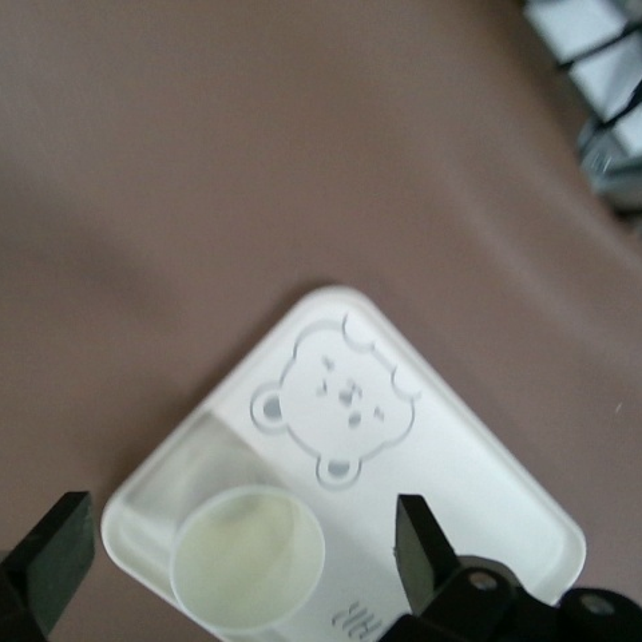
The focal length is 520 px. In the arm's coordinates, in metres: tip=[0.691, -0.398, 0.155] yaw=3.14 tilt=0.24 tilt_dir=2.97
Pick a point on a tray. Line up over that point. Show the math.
Tray: pixel (333, 400)
Where the gripper would land: (200, 397)
Gap right in the image ≈ 0.084 m
Gap up in the image ≈ -0.008 m
Image right, in the arm's axes = (cos(yaw), sin(yaw)) = (cos(3.14), sin(3.14)) = (-1.000, 0.002)
Image up, in the arm's axes = (-sin(yaw), cos(yaw)) = (-0.002, -1.000)
Move = gap right * image right + gap up * image up = 0.084 * (-1.000, 0.002) + (-0.008) * (-0.002, -1.000) = (-0.084, 0.008) m
Goal = tip + move = (0.691, -0.398) + (-0.084, 0.008) = (0.607, -0.390) m
Length of the move = sqrt((-0.084)^2 + 0.008^2) = 0.084 m
Lined up to begin with (within 0.02 m)? 0.084 >= 0.02, so no
